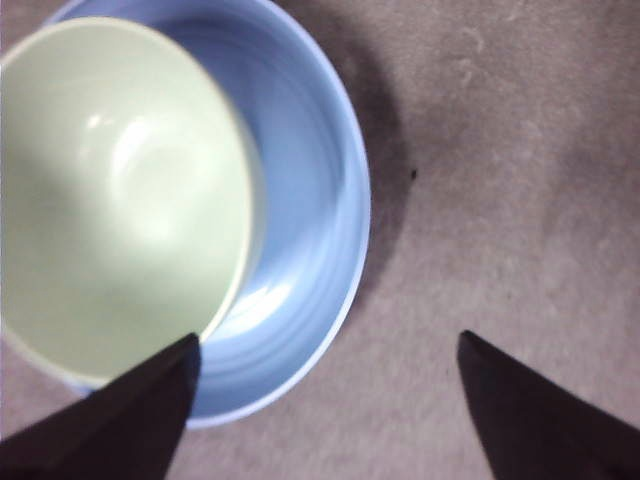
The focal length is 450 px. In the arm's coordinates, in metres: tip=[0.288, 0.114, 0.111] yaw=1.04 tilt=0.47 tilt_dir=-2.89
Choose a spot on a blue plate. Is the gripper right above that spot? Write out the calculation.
Blue plate: at (276, 74)
Spot straight below the gripper: (391, 298)
Gap right in the image ≈ -0.049 m
Gap up in the image ≈ 0.098 m
Image right, in the arm's axes = (cos(yaw), sin(yaw)) = (cos(1.04), sin(1.04)) = (0.506, 0.862)
Image up, in the arm's axes = (-sin(yaw), cos(yaw)) = (-0.862, 0.506)
Move = gap right × image right + gap up × image up = -0.049 × (0.506, 0.862) + 0.098 × (-0.862, 0.506) = (-0.109, 0.007) m
Goal = tip + move = (0.288, 0.114) + (-0.109, 0.007) = (0.179, 0.121) m
Distance to move = √((-0.109)² + 0.007²) = 0.109 m
Lined up (within 0.02 m)? 0.109 ≥ 0.02, so no
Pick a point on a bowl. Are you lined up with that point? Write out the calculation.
Bowl: at (134, 189)
Spot straight below the gripper: (391, 298)
Gap right in the image ≈ -0.126 m
Gap up in the image ≈ 0.048 m
Image right, in the arm's axes = (cos(yaw), sin(yaw)) = (cos(1.04), sin(1.04)) = (0.506, 0.862)
Image up, in the arm's axes = (-sin(yaw), cos(yaw)) = (-0.862, 0.506)
Move = gap right × image right + gap up × image up = -0.126 × (0.506, 0.862) + 0.048 × (-0.862, 0.506) = (-0.105, -0.084) m
Goal = tip + move = (0.288, 0.114) + (-0.105, -0.084) = (0.183, 0.030) m
Distance to move = √((-0.105)² + (-0.084)²) = 0.134 m
Lined up (within 0.02 m)? 0.134 ≥ 0.02, so no
